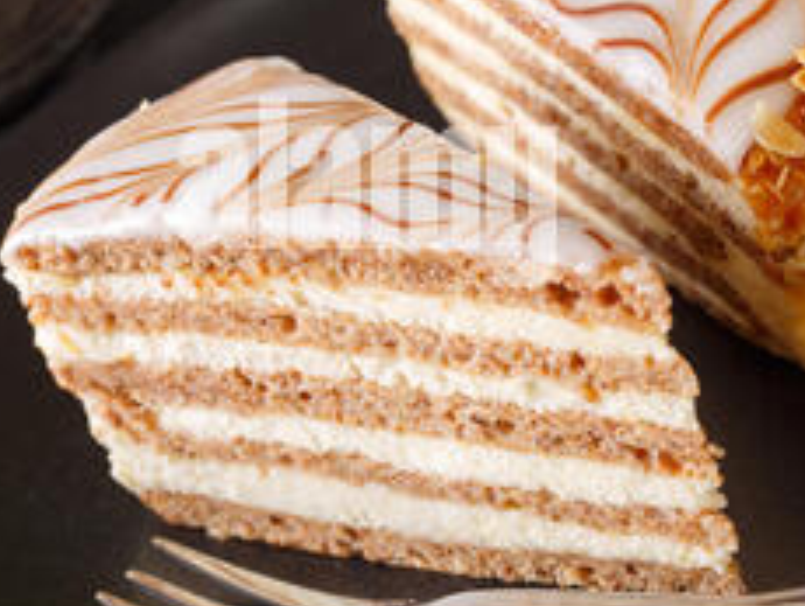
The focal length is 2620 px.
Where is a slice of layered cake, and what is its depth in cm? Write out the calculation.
Position in the image: (365, 341)
Endpoints: (36, 194), (729, 523)
Apparent span = √((729 - 36)² + (523 - 194)²) = 767 px
Physical span ≈ 13.0 cm
Depth = focal length · physical span / apparent span = 2620 · 13.0 / 767 = 44.4 cm
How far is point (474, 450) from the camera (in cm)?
44.7
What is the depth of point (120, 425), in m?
0.47
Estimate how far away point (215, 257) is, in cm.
43.9
